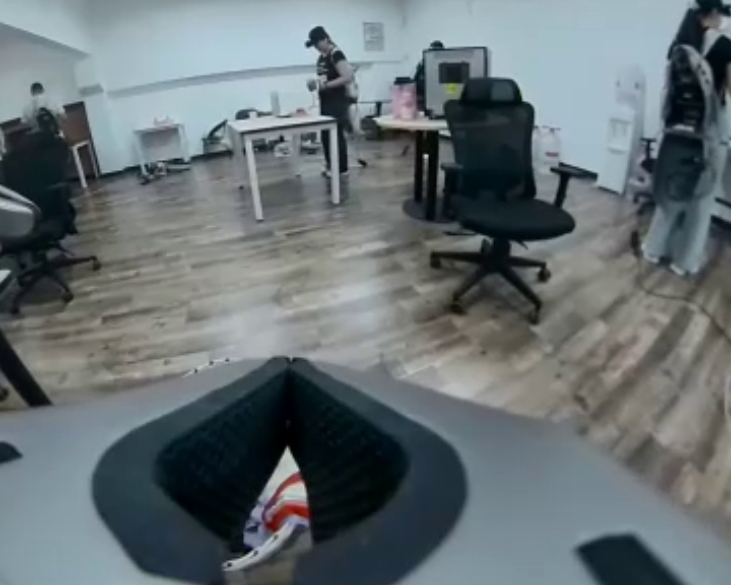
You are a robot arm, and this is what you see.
Has point (522, 250) got more than 1 meter of space between it and the camera?
A. No B. Yes
B. Yes

How far is point (561, 70) from me, looking through this camera?
A. 4.17 meters B. 2.76 meters
B. 2.76 meters

Relative to the camera, is point (486, 358) nearer than point (214, 191)?
A. No B. Yes
B. Yes

